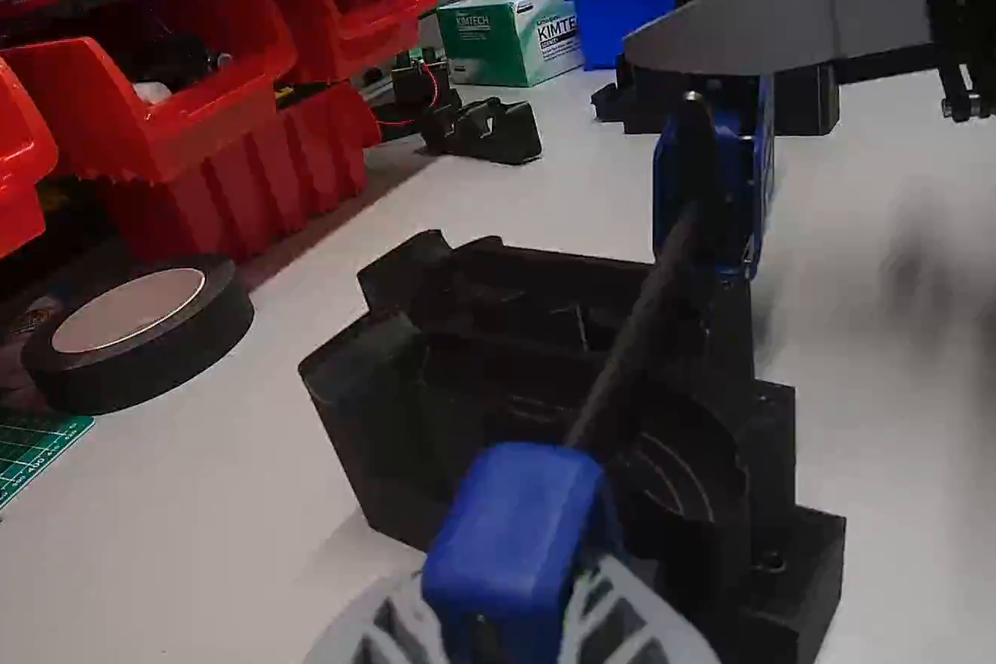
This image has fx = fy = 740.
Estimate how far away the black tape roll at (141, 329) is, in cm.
33.4
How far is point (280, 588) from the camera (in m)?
0.21
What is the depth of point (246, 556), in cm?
22.2
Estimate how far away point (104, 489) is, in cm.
26.8
